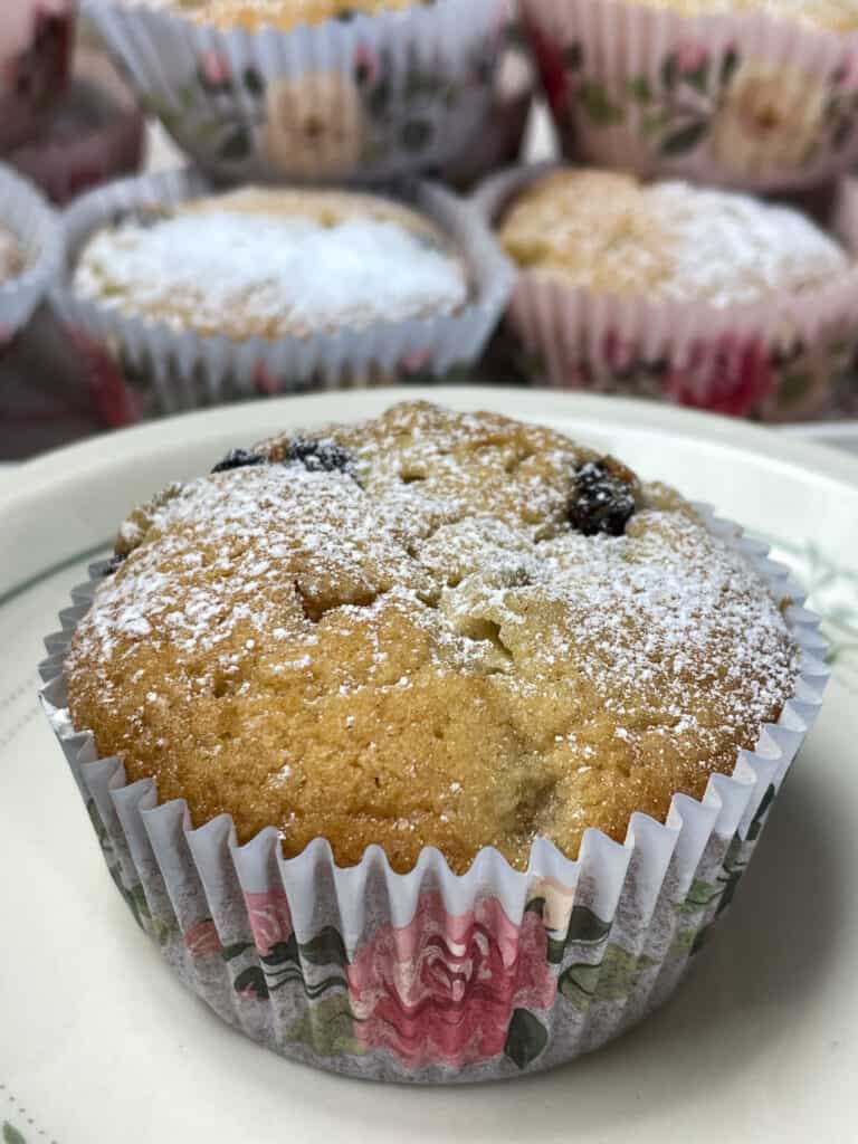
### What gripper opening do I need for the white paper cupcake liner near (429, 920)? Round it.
about 6cm

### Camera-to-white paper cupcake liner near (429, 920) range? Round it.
about 17cm

